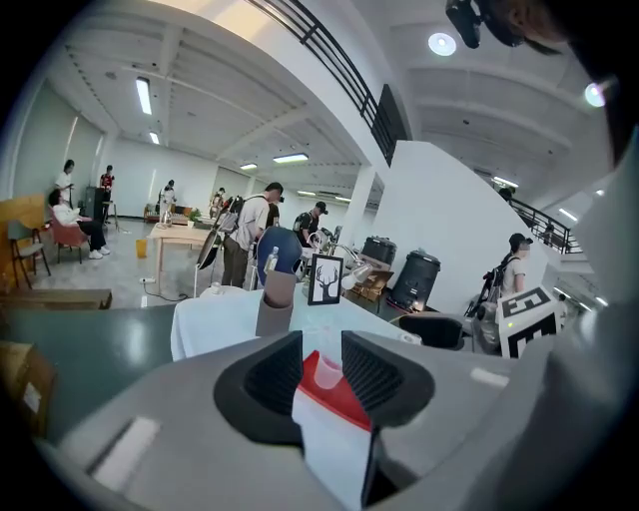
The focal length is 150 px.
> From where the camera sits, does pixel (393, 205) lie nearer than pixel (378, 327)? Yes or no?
no
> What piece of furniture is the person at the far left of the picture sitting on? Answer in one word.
Chair
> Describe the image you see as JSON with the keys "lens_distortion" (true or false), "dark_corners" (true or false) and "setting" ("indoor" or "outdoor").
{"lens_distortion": true, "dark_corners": true, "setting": "indoor"}
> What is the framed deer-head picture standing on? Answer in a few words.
The table with the pale cloth
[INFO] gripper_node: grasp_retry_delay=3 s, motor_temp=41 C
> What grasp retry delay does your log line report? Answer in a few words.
3 seconds
